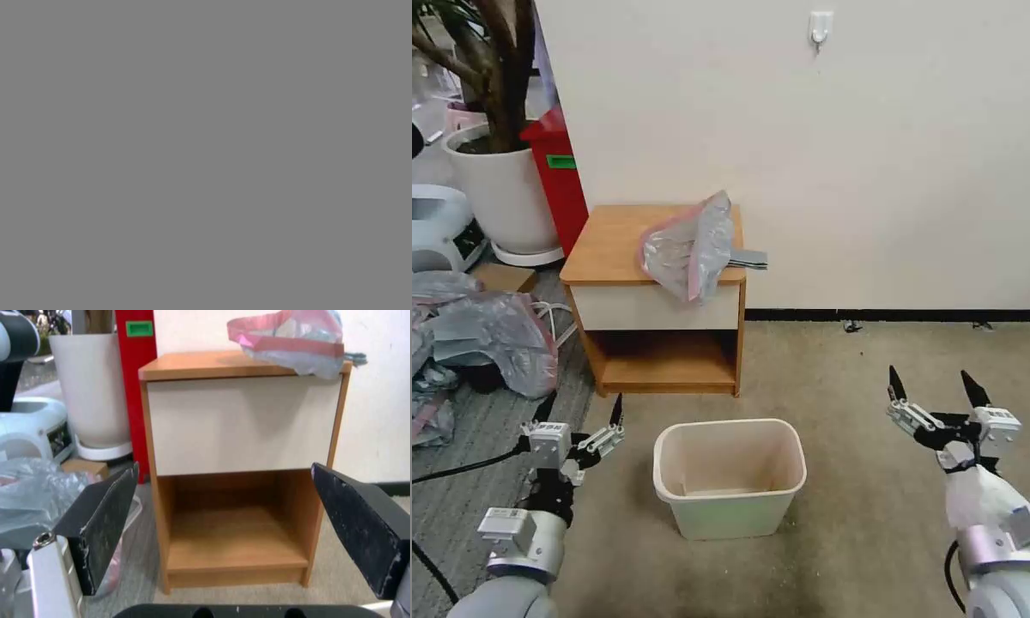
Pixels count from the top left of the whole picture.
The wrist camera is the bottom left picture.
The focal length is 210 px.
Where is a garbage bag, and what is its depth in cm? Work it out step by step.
Pixel: (290, 341)
Edge pixels: (239, 344), (343, 344)
Size in pixels = 343 - 239 = 104 px
Physical size ≈ 15.2 cm
Depth = focal length × physical size / size in pixels = 210 × 15.2 / 104 = 30.7 cm
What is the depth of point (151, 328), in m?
0.771
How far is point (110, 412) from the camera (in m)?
0.971
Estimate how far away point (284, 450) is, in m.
0.427
